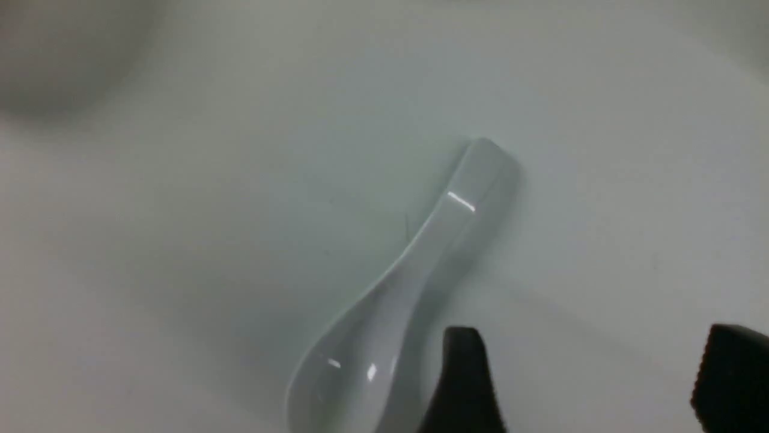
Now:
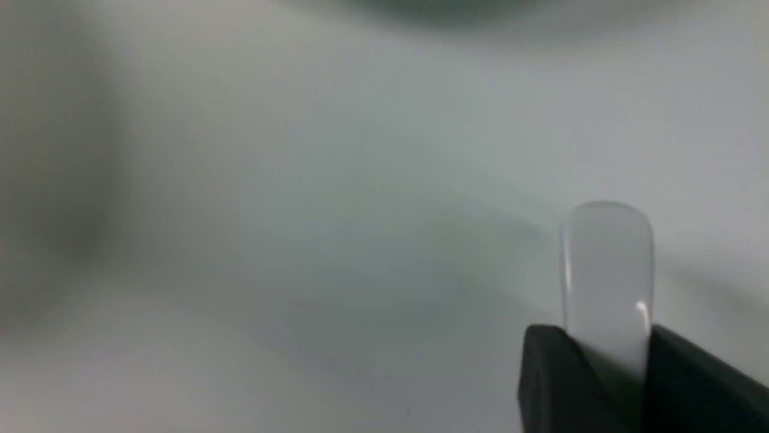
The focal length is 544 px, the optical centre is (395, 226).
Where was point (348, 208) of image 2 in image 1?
[308, 85]
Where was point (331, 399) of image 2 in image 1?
[286, 209]
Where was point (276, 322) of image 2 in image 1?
[255, 155]
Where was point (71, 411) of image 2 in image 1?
[110, 201]
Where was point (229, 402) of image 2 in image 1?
[218, 205]
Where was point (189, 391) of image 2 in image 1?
[192, 195]
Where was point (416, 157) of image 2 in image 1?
[354, 57]
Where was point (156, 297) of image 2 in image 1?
[178, 130]
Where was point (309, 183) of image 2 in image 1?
[285, 66]
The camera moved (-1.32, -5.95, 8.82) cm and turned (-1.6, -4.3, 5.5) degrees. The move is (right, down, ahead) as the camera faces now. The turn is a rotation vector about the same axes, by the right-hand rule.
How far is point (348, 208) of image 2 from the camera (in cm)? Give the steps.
Same point in image 1: (308, 85)
Lens distortion: small
Corrected for the turn = (308, 85) rotated by (1.6, 4.3, -5.5) degrees = (335, 77)
Parallax in y = 77 - 208 = -131 px
Pixels from centre = 77 - 226 = -149 px
Depth = (focal length * move down - pixels from centre * move ahead) / parallax = (544 * (-5.95) - (-149) * 8.82) / (-131) = (-3236.8 - (-1314.18)) / (-131) = -1922.62 / (-131) = 14.7 cm
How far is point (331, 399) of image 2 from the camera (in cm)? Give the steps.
Same point in image 1: (286, 209)
Lens distortion: small
Corrected for the turn = (286, 209) rotated by (1.6, 4.3, -5.5) degrees = (326, 203)
Parallax in y = 203 - 399 = -196 px
Pixels from centre = 203 - 226 = -23 px
Depth = (focal length * move down - pixels from centre * move ahead) / parallax = (544 * (-5.95) - (-23) * 8.82) / (-196) = (-3236.8 - (-202.86)) / (-196) = -3033.94 / (-196) = 15.5 cm
